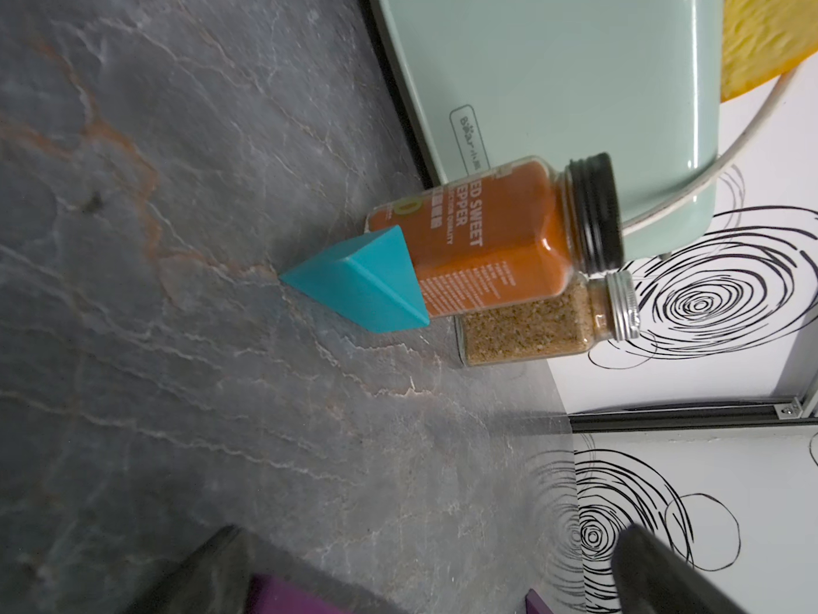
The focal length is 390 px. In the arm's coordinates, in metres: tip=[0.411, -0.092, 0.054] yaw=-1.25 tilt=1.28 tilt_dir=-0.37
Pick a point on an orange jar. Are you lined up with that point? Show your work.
Orange jar: at (504, 232)
Going straight down, the gripper lands at: (273, 531)
Error right in the picture: about 0.026 m
Error up in the picture: about 0.092 m
Picture right, in the arm's axes = (cos(yaw), sin(yaw)) = (cos(-1.25), sin(-1.25)) = (0.315, -0.949)
Picture up, in the arm's axes = (-sin(yaw), cos(yaw)) = (0.949, 0.315)
Move = error right * picture right + error up * picture up = 0.026 * (0.315, -0.949) + 0.092 * (0.949, 0.315) = (0.095, 0.004) m
Target = tip + move = (0.411, -0.092) + (0.095, 0.004) = (0.506, -0.088) m
Distance to move = sqrt(0.095^2 + 0.004^2) = 0.095 m
Lined up (within 0.02 m)? 0.095 >= 0.02, so no
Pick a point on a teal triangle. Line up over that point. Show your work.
Teal triangle: at (360, 278)
Going straight down, the gripper lands at: (273, 531)
Error right in the picture: about -0.003 m
Error up in the picture: about 0.071 m
Picture right, in the arm's axes = (cos(yaw), sin(yaw)) = (cos(-1.25), sin(-1.25)) = (0.315, -0.949)
Picture up, in the arm's axes = (-sin(yaw), cos(yaw)) = (0.949, 0.315)
Move = error right * picture right + error up * picture up = -0.003 * (0.315, -0.949) + 0.071 * (0.949, 0.315) = (0.066, 0.025) m
Target = tip + move = (0.411, -0.092) + (0.066, 0.025) = (0.477, -0.067) m
Distance to move = sqrt(0.066^2 + 0.025^2) = 0.071 m
Lined up before the move (within 0.02 m)? 0.071 >= 0.02, so no
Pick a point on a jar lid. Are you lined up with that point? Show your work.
Jar lid: at (593, 175)
Going straight down, the gripper lands at: (273, 531)
Error right in the picture: about 0.029 m
Error up in the picture: about 0.106 m
Picture right, in the arm's axes = (cos(yaw), sin(yaw)) = (cos(-1.25), sin(-1.25)) = (0.315, -0.949)
Picture up, in the arm's axes = (-sin(yaw), cos(yaw)) = (0.949, 0.315)
Move = error right * picture right + error up * picture up = 0.029 * (0.315, -0.949) + 0.106 * (0.949, 0.315) = (0.110, 0.006) m
Target = tip + move = (0.411, -0.092) + (0.110, 0.006) = (0.521, -0.086) m
Distance to move = sqrt(0.110^2 + 0.006^2) = 0.110 m
Lined up (within 0.02 m)? 0.110 >= 0.02, so no
